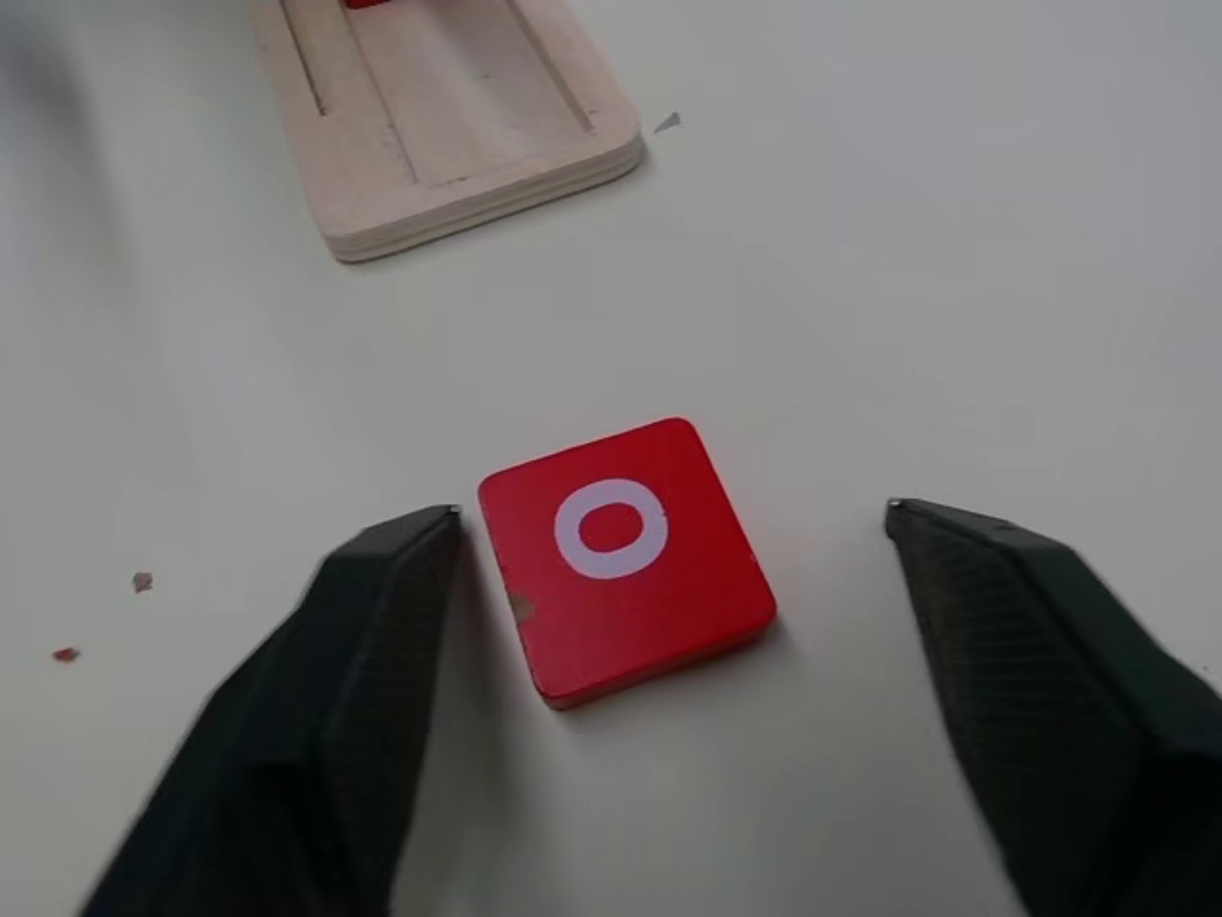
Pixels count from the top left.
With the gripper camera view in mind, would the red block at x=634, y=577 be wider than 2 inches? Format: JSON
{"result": false}

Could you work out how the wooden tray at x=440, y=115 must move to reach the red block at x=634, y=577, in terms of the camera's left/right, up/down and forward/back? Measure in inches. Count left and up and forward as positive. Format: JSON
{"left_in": -1.4, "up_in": -3.2, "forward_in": -1.9}

